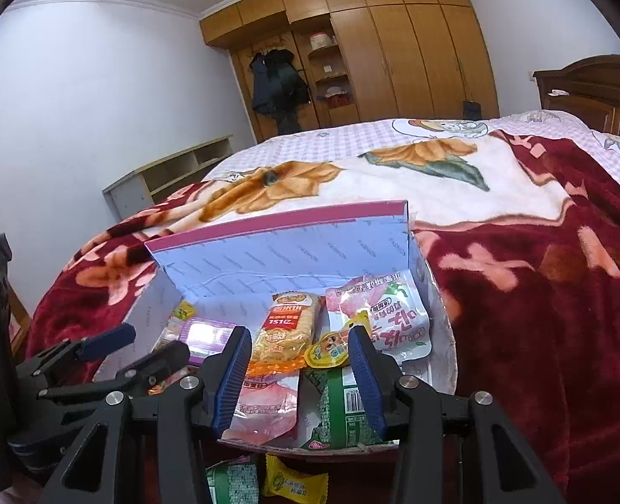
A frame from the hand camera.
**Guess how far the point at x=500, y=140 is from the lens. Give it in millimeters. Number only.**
453

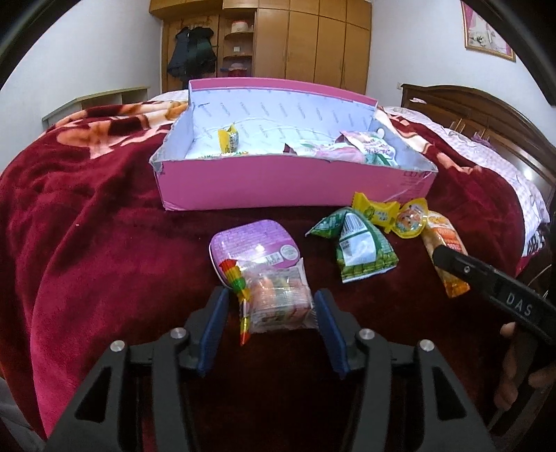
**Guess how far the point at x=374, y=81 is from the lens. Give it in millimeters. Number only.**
2031

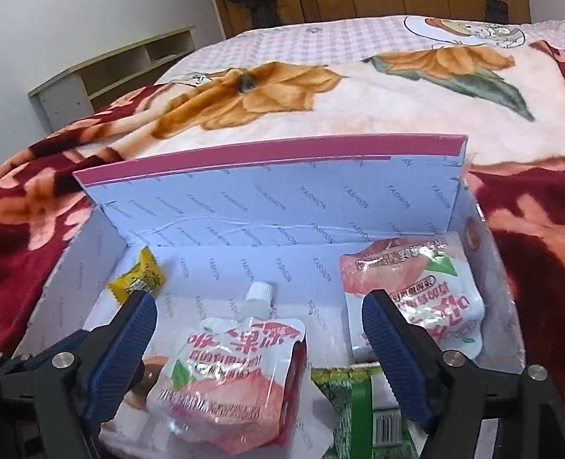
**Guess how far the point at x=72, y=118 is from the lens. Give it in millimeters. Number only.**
1201

